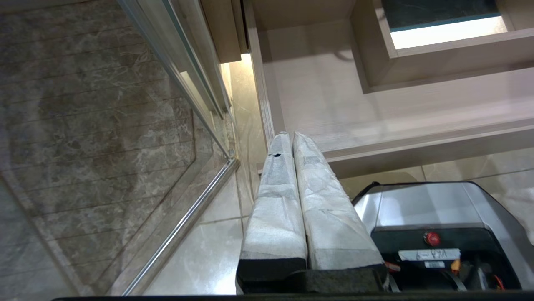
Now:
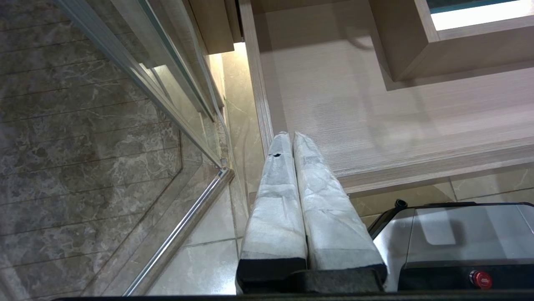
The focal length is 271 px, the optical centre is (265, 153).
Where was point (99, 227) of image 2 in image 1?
[126, 207]
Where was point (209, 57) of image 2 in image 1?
[221, 65]
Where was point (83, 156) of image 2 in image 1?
[111, 148]
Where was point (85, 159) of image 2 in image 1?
[113, 150]
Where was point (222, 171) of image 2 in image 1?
[230, 160]
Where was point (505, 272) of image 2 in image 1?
[451, 233]
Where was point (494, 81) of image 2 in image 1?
[450, 86]
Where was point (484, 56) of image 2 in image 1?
[439, 67]
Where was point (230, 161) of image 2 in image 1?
[237, 152]
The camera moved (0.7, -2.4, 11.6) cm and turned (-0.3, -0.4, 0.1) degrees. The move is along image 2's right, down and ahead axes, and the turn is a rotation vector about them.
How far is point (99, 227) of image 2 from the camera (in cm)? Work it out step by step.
Same point in image 1: (126, 207)
Lens distortion: small
Corrected for the turn = (126, 207) rotated by (0.3, 0.4, -0.1) degrees = (129, 206)
Shift in x = 129 − 99 = 30 px
Pixels from centre = 129 − 265 = -136 px
Depth = (focal length × move right − pixels from centre × move ahead) / shift = (271 × 0.7 − (-136) × 11.6) / 30 = (189.7 − (-1577.6)) / 30 = 1767.3 / 30 = 58.9 cm
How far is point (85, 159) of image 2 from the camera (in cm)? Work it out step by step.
Same point in image 1: (113, 150)
Lens distortion: small
Corrected for the turn = (113, 150) rotated by (0.3, 0.4, -0.1) degrees = (115, 149)
Shift in x = 115 − 85 = 30 px
Pixels from centre = 115 − 265 = -150 px
Depth = (focal length × move right − pixels from centre × move ahead) / shift = (271 × 0.7 − (-150) × 11.6) / 30 = (189.7 − (-1740)) / 30 = 1929.7 / 30 = 64.3 cm
